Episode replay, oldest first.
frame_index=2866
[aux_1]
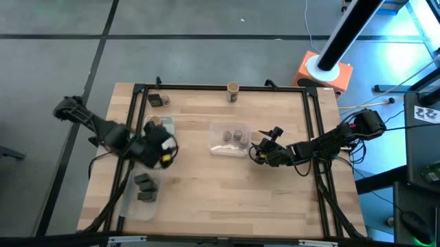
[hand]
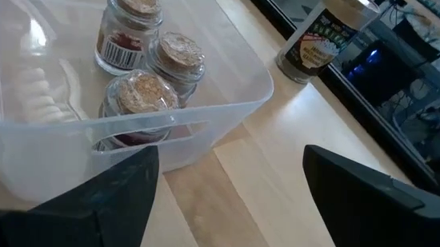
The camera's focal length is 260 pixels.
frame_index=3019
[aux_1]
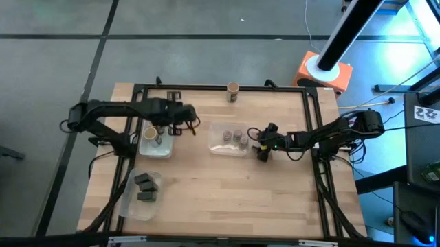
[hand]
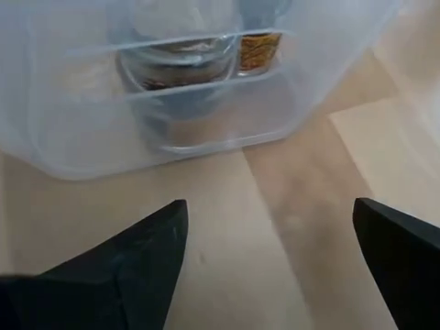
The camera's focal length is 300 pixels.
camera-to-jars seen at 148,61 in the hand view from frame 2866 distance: 15.7cm
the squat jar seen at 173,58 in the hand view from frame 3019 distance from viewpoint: 8.2cm
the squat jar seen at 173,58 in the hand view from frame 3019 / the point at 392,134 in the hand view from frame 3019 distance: 11.5cm
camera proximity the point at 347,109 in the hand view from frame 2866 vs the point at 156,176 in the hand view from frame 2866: the point at 156,176 in the hand view from frame 2866
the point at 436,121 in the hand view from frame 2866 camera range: 256.8cm
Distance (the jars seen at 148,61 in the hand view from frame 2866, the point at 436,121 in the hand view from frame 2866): 319.4cm
